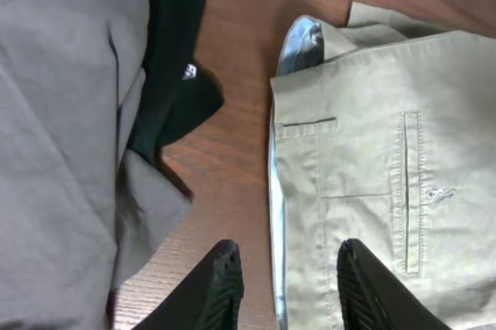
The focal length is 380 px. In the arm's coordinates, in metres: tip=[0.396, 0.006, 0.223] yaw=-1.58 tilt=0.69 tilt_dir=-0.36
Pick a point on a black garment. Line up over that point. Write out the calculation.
Black garment: pixel (179, 100)
Going straight down, the gripper lands at: (213, 213)
Error right in the image ~ -0.032 m
Error up in the image ~ 0.090 m
Image right, in the arm's axes = (cos(yaw), sin(yaw)) = (cos(-1.58), sin(-1.58)) = (-0.009, -1.000)
Image up, in the arm's axes = (-sin(yaw), cos(yaw)) = (1.000, -0.009)
Move = error right * image right + error up * image up = -0.032 * (-0.009, -1.000) + 0.090 * (1.000, -0.009) = (0.090, 0.031) m
New position = tip + move = (0.396, 0.006) + (0.090, 0.031) = (0.486, 0.037) m
Length of the move = sqrt(0.090**2 + 0.031**2) = 0.095 m
Already lined up (within 0.02 m)? 0.095 >= 0.02, so no
